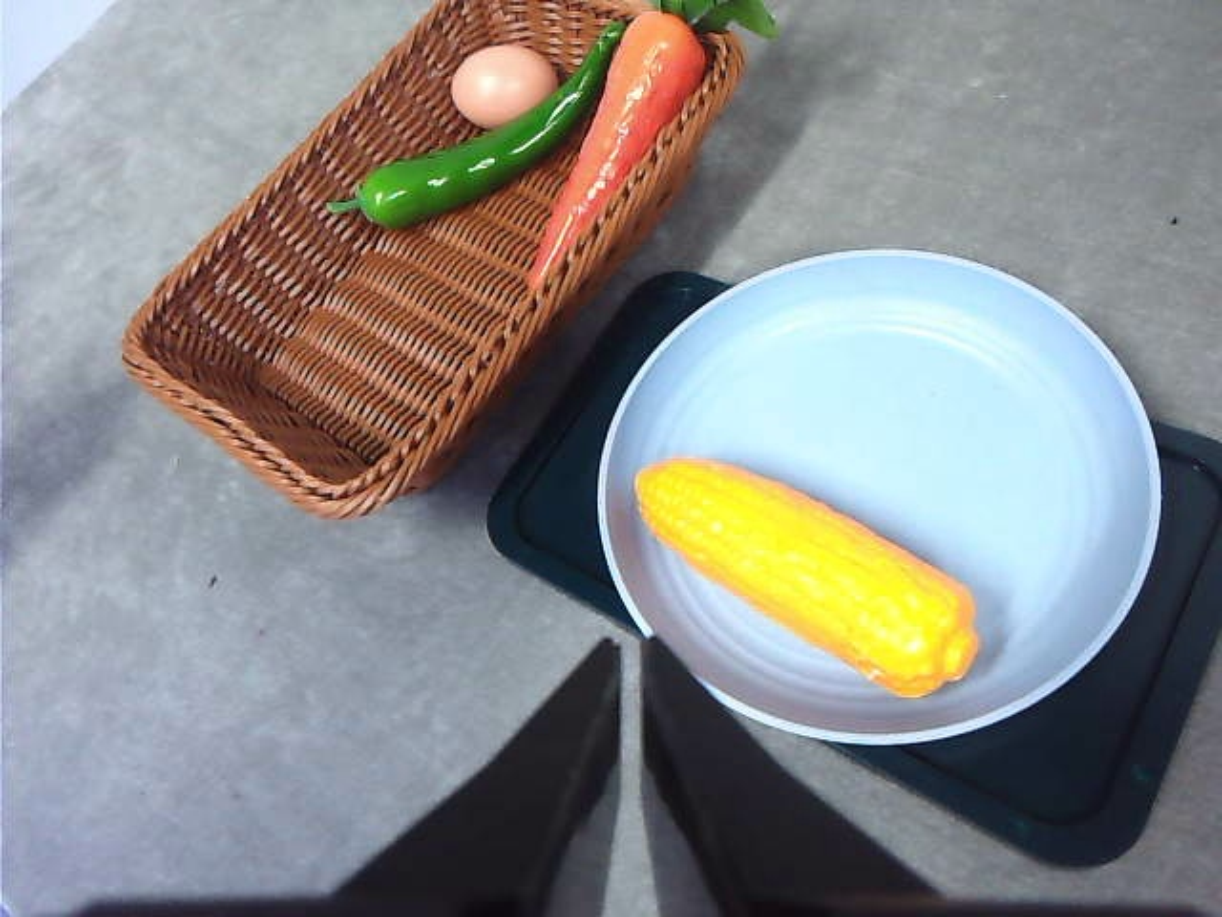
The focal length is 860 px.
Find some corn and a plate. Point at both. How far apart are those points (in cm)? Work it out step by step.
Corn: at (804, 562), depth ~ 28.7 cm
Plate: at (913, 390), depth ~ 35.1 cm
Gap in the image plane ~ 8.5 cm
Depth gap = 35.1 - 28.7 = 6.4 cm
Straight-line distance = sqrt(gap in the image plane**2 + depth gap**2) = sqrt(8.5**2 + 6.4**2) = 10.6 cm
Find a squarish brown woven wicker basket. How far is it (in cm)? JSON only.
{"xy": [340, 348], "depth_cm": 44.5}
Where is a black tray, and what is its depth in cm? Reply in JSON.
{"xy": [1062, 778], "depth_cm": 27.9}
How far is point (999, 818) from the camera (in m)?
0.276
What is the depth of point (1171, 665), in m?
0.285
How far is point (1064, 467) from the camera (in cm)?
31.8
